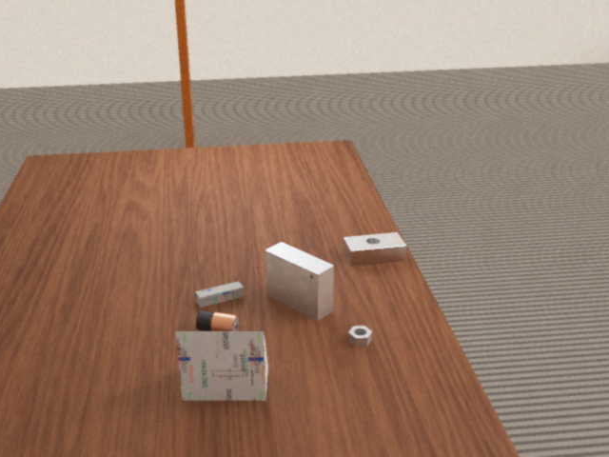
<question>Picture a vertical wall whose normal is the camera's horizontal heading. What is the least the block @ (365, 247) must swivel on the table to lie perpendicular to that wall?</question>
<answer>78°</answer>
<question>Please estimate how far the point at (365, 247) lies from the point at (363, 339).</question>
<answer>22cm</answer>
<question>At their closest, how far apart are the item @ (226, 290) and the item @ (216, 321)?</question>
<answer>4cm</answer>
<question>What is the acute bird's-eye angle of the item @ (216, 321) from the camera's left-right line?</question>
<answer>15°</answer>
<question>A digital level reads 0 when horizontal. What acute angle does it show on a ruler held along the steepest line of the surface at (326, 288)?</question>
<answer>90°</answer>
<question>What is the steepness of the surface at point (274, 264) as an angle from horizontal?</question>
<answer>90°</answer>
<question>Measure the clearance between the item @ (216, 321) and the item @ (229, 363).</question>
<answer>6cm</answer>
